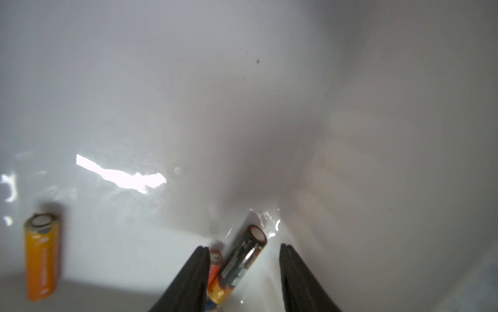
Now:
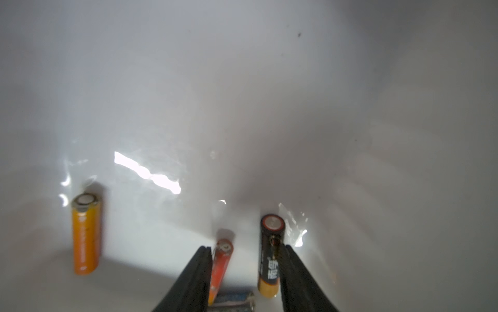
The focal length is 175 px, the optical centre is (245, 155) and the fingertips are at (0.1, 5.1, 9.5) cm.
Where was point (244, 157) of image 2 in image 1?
[210, 171]
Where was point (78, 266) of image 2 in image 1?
[38, 290]
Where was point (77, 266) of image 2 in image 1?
[33, 290]
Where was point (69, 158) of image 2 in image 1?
[18, 173]
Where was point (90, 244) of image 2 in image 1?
[50, 267]
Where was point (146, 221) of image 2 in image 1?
[111, 238]
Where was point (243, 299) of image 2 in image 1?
[211, 308]
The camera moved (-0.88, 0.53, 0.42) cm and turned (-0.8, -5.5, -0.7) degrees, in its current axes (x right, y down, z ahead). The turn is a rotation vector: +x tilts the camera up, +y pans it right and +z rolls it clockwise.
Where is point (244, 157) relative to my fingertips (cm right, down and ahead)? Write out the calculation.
In image 1: (210, 171)
Lens distortion: small
With the camera's turn undone = (210, 171) rotated by (0.8, 5.5, 0.7) degrees = (227, 168)
Shift in x = 227 - 244 = -17 px
Pixels from centre = 227 - 245 = -18 px
Depth = (focal length · move right - pixels from centre · move ahead) / shift = (175 · (-0.88) - (-18) · 0.42) / (-17) = (-154 - (-7.56)) / (-17) = -146.44 / (-17) = 8.6 cm
Right of the camera = (x - centre x) · depth / focal length = (244 - 245) · 8.6 / 175 = 0.0 cm
Down from the camera = (y - centre y) · depth / focal length = (157 - 155) · 8.6 / 175 = 0.1 cm
From the fingertips = (right, down, depth) - fingertips = (0.0, 0.1, 8.6) - (0.1, 5.1, 9.5) = (-0.1, -5.0, -0.9) cm
Between the fingers? no
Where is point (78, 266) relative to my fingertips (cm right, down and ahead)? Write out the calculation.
In image 1: (38, 290)
Lens distortion: small
With the camera's turn undone = (38, 290) rotated by (0.8, 5.5, 0.7) degrees = (75, 271)
Shift in y = 271 - 266 = 5 px, too small to triangulate
Depth ≈ 9.2 cm
Right of the camera ≈ -8.8 cm
Down from the camera ≈ 5.5 cm
From the fingertips = (right, down, depth) - fingertips = (-8.8, 5.5, 9.2) - (0.1, 5.1, 9.5) = (-8.9, 0.4, -0.3) cm
Between the fingers? no
